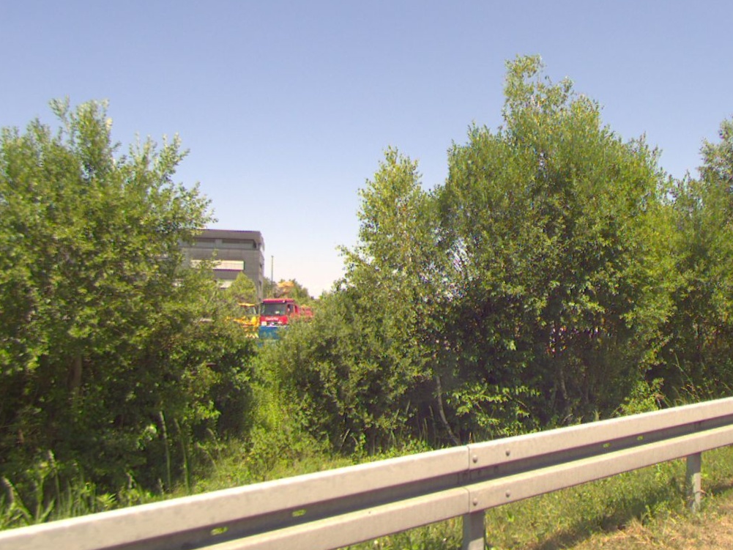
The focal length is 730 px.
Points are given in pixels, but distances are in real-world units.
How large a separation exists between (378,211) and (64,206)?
26.6 feet

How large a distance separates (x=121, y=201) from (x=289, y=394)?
6221 mm

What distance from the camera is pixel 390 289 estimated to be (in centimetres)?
1708

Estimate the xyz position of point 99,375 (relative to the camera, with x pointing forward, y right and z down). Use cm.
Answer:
(1319, -463, 169)

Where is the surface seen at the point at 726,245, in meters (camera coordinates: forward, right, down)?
(21.21, 10.95, -0.85)

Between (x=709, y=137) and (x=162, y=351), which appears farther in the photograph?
(x=709, y=137)

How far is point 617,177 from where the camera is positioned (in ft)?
61.3

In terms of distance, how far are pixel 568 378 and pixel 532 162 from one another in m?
6.50

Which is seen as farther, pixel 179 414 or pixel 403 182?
pixel 403 182

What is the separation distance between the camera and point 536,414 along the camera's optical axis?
737 inches

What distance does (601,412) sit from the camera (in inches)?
857

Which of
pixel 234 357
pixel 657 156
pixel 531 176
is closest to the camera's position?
pixel 234 357

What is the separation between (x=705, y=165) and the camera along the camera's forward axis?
22937 millimetres

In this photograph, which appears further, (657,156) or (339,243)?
(657,156)

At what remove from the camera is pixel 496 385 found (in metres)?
17.3

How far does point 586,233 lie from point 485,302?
2.77 metres

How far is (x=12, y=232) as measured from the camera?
11.8m

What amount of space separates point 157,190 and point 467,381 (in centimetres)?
842

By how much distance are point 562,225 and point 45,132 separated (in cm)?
1129

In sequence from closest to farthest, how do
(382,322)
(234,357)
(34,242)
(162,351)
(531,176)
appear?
1. (34,242)
2. (162,351)
3. (234,357)
4. (382,322)
5. (531,176)

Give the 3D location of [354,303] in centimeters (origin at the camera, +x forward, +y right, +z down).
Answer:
(1760, -24, 66)

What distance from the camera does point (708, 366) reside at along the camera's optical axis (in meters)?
22.9

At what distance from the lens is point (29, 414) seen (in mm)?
13368
